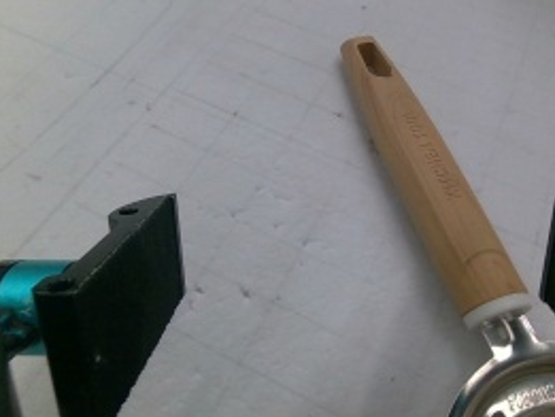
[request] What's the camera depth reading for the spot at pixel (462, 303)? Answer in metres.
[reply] 0.127 metres
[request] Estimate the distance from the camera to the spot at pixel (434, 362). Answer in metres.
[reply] 0.132 metres
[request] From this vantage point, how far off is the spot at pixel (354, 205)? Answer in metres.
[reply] 0.158 metres
